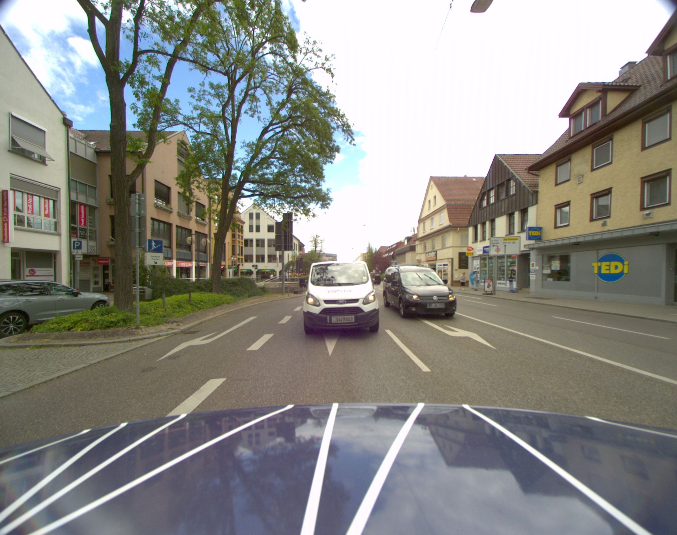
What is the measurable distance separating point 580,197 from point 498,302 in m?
7.61

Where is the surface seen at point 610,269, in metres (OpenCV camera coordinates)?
(13.66, 0.12, 12.90)

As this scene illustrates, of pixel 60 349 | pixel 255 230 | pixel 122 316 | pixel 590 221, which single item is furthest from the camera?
pixel 255 230

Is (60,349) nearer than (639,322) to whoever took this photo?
Yes

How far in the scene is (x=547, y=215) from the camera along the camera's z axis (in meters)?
16.9

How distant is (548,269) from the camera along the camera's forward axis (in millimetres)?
16653

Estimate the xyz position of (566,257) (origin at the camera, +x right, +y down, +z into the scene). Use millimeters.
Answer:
(15241, -633, 17229)

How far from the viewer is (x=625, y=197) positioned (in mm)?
12412

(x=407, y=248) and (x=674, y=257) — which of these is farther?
(x=407, y=248)

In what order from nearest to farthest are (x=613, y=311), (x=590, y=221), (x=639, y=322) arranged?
(x=639, y=322)
(x=613, y=311)
(x=590, y=221)

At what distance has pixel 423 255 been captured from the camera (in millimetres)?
40190

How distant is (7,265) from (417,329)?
21221 mm

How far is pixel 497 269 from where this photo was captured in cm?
2200

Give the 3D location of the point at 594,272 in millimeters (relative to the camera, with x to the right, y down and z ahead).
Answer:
(13648, 263, 13720)

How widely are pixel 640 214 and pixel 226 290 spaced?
21.9 metres

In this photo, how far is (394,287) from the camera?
389 inches

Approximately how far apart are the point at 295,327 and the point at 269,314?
11.2ft

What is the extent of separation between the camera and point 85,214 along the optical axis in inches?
753

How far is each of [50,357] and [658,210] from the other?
21.3 metres

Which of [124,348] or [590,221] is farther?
[590,221]

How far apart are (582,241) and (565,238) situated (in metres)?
2.17

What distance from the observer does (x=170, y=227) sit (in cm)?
2359

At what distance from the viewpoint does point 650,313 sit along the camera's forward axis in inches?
378
